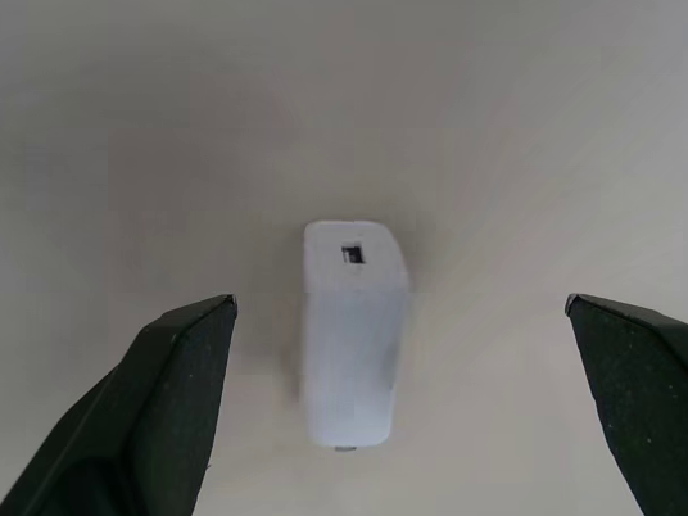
Query: From where this photo was taken, how far away is the white charger at (353, 335), in inches?
Result: 4
Query: Which is the more faraway one, the spot at (197, 349) or the spot at (387, 163)?
Result: spot at (387, 163)
Query: How far away from the viewer does the spot at (338, 410) sit, in inches?
Result: 5
Query: The spot at (643, 446) is how far from the camera, in inches?
Result: 3
Query: From this vantage point, how far off is the spot at (326, 439), in inches?
Result: 5
